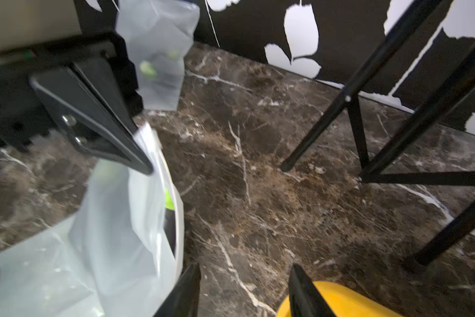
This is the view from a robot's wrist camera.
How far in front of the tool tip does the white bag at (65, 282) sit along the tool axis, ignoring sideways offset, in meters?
0.117

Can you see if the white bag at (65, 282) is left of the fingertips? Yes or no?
yes

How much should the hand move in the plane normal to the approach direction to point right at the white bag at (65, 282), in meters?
left by 0.274, down by 0.186

